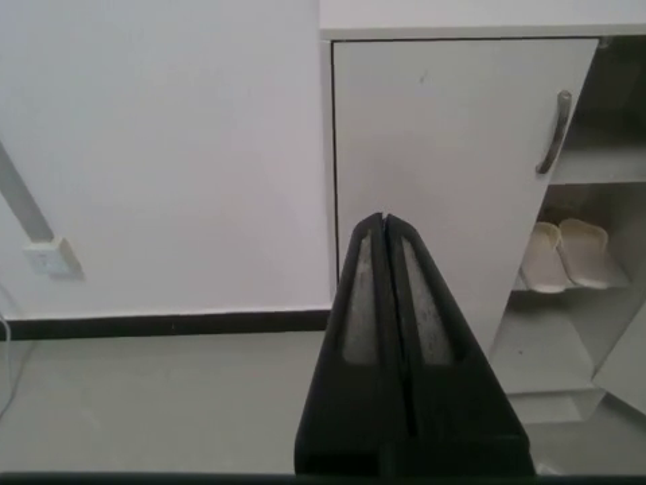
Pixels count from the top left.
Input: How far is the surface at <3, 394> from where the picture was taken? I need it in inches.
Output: 36.8 inches
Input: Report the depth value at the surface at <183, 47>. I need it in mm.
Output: 619 millimetres
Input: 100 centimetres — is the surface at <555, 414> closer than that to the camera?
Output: yes
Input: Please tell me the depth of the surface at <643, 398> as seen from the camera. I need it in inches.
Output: 26.8 inches
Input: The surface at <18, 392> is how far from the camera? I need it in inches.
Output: 36.8 inches
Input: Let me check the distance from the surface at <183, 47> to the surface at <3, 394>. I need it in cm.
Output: 80.0 centimetres
